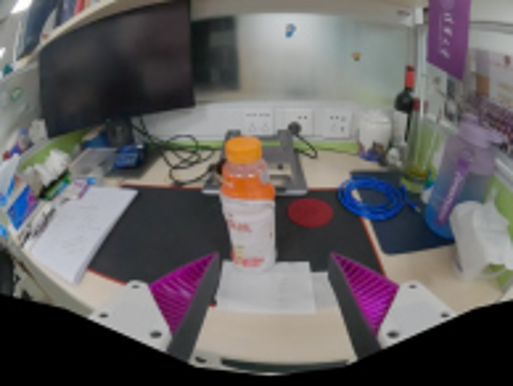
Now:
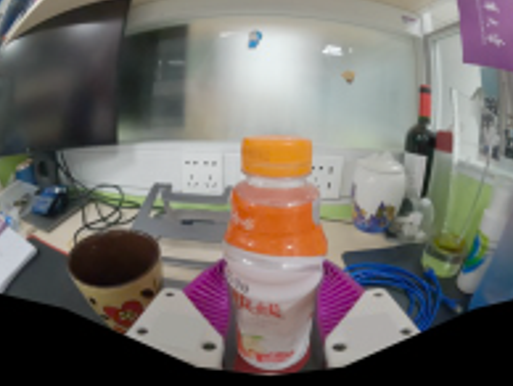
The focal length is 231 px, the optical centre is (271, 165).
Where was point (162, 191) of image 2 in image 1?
[233, 135]
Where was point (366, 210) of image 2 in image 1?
[365, 145]
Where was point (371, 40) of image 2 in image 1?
[373, 29]
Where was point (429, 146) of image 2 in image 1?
[409, 108]
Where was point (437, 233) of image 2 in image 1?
[409, 164]
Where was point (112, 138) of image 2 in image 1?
[189, 103]
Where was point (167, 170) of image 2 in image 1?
[233, 121]
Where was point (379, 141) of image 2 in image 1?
[377, 100]
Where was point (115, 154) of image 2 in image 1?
[187, 114]
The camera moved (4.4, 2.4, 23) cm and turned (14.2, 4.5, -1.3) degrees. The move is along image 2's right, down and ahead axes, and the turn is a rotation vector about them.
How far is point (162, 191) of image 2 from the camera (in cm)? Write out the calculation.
Match in image 1: (233, 135)
Lens distortion: too large to triangulate
Depth ≈ 37.5 cm
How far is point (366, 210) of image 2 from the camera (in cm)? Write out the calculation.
Match in image 1: (365, 145)
Lens distortion: too large to triangulate
Depth ≈ 36.1 cm
